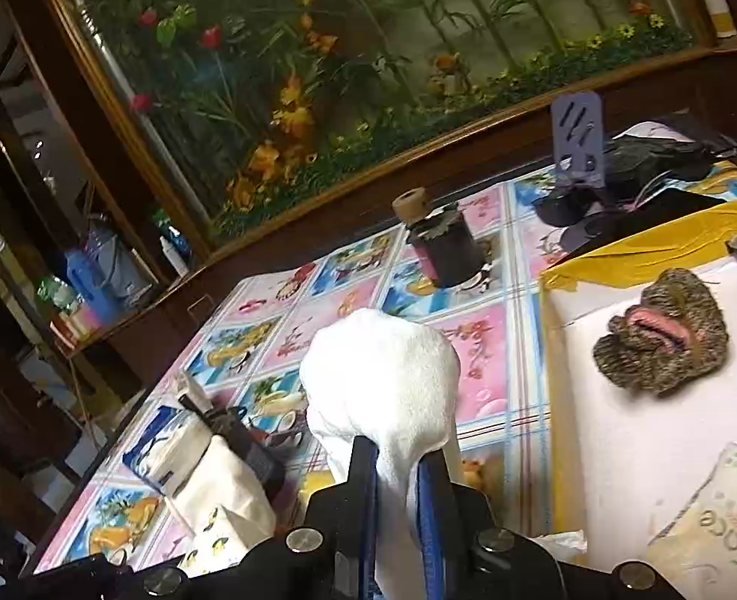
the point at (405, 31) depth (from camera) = 118.1 cm
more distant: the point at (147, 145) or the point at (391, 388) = The point at (147, 145)
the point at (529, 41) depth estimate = 112.4 cm
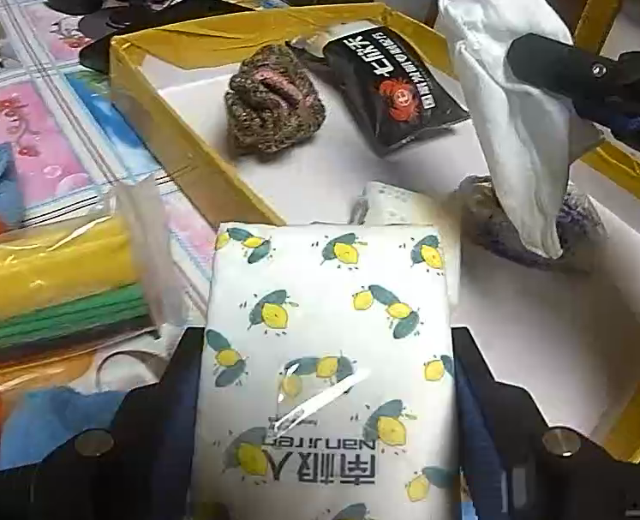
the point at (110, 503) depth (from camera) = 7.2 cm
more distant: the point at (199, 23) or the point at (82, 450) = The point at (199, 23)
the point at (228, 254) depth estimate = 12.0 cm
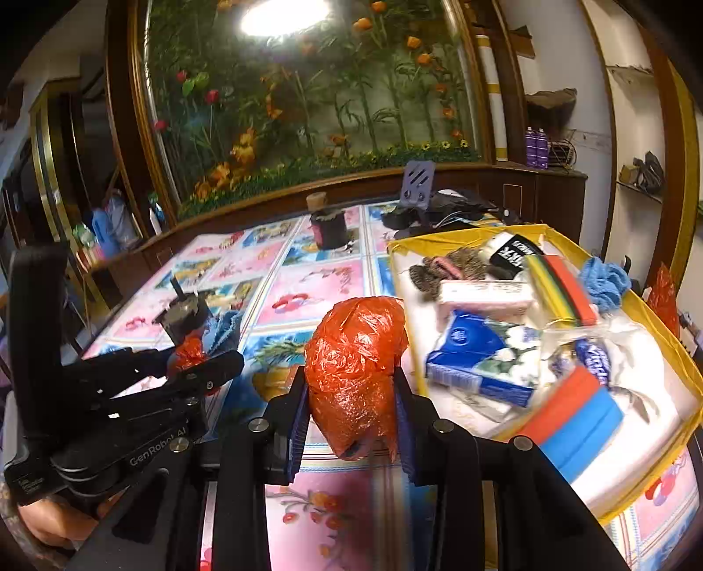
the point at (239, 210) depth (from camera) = 127.5 cm
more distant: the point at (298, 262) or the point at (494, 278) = The point at (298, 262)
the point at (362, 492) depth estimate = 13.5 cm
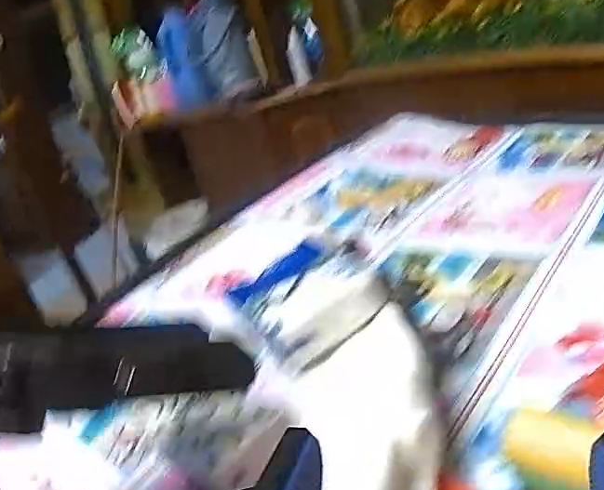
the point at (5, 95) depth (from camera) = 336.8 cm
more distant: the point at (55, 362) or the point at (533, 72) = The point at (533, 72)
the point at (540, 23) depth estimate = 123.6 cm
